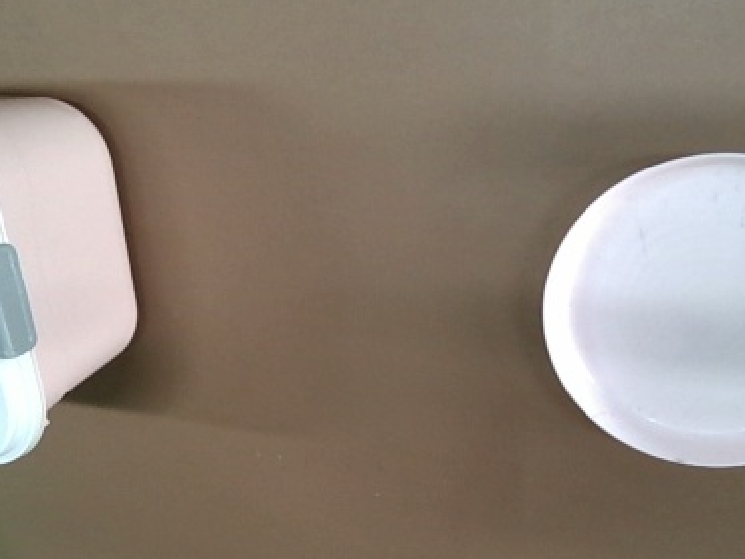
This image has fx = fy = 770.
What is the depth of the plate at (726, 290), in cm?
44.8
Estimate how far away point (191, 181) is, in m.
0.532
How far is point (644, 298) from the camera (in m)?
0.446
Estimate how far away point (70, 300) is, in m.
0.499
